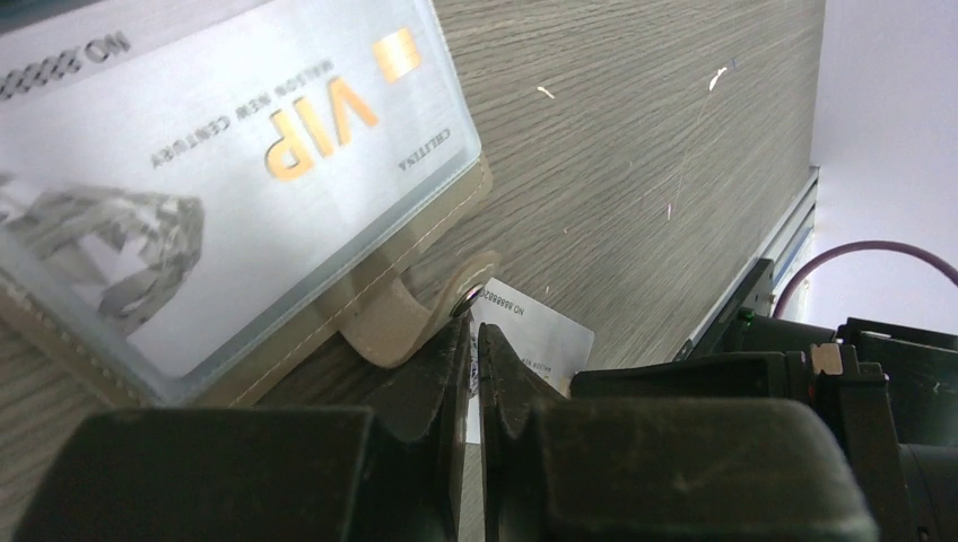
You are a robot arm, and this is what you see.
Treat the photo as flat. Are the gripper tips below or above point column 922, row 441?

above

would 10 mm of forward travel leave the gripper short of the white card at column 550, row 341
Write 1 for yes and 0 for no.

1

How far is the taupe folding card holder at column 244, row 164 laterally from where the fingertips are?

left: 4.0 cm

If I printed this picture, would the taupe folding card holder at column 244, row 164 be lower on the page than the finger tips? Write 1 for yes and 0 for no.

0

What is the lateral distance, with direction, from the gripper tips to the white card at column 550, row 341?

right: 3.1 cm

